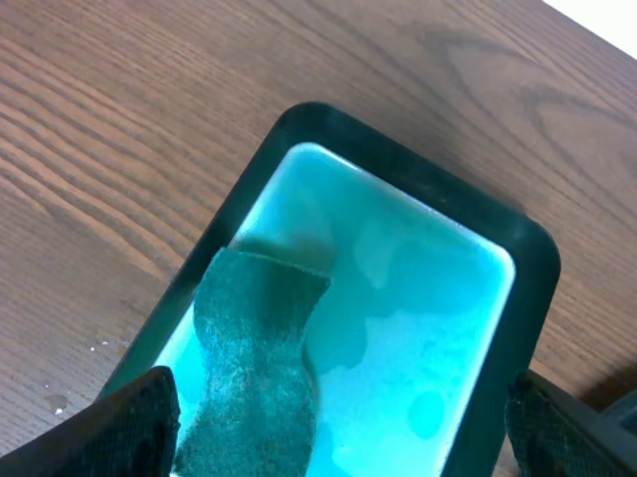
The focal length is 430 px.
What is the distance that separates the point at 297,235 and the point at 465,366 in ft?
0.428

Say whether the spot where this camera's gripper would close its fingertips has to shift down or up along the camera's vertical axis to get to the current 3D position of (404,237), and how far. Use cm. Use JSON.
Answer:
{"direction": "up", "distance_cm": 3.4}

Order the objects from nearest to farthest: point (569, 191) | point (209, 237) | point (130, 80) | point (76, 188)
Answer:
point (209, 237) < point (76, 188) < point (130, 80) < point (569, 191)

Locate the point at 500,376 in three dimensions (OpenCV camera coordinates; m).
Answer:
(0.107, 0.081, 0.246)

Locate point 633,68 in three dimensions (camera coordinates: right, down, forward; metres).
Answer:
(0.263, -0.142, 0.341)

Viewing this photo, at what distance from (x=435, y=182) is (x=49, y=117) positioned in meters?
0.236

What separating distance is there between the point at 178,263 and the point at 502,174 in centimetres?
22.6

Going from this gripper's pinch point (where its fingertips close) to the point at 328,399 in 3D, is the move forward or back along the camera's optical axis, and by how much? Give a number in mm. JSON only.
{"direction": "forward", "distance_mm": 149}

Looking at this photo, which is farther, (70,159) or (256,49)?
(256,49)

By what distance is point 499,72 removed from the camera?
1.056 feet

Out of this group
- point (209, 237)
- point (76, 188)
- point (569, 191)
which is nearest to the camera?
point (209, 237)

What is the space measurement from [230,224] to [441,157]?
152mm

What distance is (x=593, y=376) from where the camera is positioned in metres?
0.273

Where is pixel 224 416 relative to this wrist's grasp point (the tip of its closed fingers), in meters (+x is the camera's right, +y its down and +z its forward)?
(-0.049, 0.052, 0.114)

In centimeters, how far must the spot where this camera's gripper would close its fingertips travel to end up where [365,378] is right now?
16.4

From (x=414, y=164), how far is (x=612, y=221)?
6.68 inches

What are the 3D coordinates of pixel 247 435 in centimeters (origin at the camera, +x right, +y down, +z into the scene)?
(-3.4, 9.4, 20.7)

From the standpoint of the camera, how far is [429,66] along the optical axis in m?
0.314

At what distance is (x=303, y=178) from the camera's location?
0.273 m

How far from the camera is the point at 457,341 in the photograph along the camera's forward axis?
262mm

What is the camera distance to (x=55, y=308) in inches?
9.47

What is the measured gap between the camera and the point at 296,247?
0.263 metres

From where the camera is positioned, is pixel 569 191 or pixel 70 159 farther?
pixel 569 191

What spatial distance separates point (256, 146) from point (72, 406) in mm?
179

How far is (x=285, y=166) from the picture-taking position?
10.76 inches

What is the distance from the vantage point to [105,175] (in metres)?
0.262

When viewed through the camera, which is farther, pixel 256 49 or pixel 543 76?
pixel 543 76
